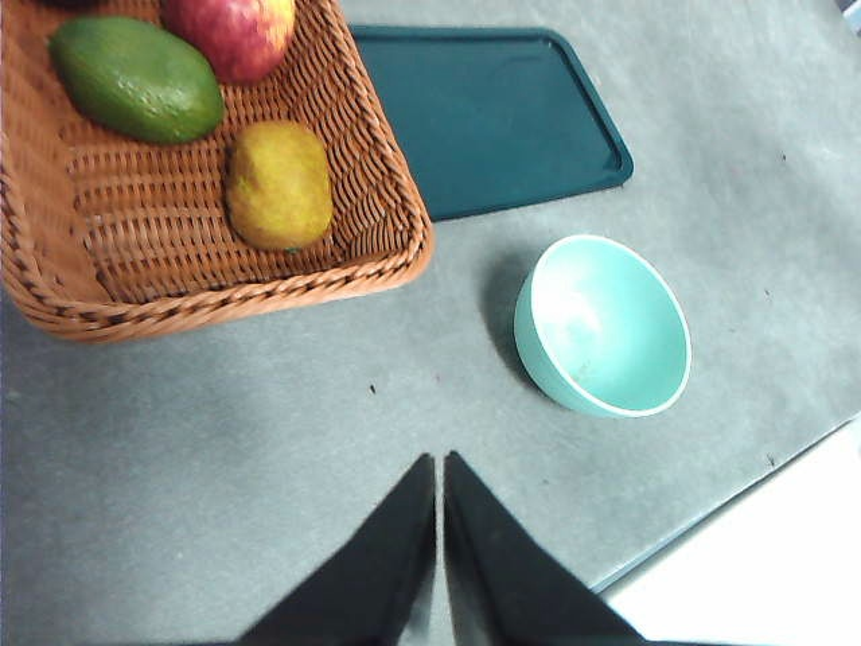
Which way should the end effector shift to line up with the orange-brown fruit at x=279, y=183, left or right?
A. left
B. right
A
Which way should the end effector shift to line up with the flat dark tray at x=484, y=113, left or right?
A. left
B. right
B
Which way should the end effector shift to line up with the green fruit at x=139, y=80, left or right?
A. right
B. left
B
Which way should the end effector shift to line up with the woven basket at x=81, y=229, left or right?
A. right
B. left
B
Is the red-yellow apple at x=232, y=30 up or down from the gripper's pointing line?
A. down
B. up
B
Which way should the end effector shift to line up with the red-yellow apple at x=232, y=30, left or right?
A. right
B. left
B
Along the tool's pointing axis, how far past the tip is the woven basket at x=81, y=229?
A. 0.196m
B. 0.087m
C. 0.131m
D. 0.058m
A
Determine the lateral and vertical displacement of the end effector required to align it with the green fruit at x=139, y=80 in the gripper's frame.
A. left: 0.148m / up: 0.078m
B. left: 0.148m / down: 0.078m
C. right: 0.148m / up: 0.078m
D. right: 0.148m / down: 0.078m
A
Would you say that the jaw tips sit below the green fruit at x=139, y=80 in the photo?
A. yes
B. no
A
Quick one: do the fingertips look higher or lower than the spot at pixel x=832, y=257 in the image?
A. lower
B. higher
A
